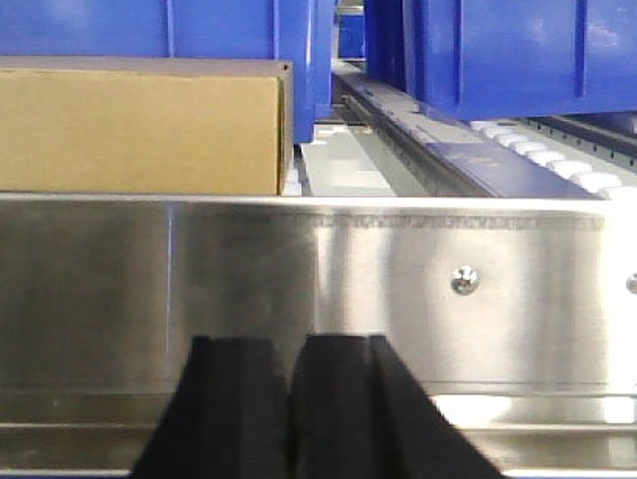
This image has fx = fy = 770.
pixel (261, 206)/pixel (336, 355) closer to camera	pixel (336, 355)
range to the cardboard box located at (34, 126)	0.27 m
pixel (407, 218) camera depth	0.24 m
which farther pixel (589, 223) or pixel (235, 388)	pixel (589, 223)
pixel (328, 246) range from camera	0.24 m
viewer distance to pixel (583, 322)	0.25 m
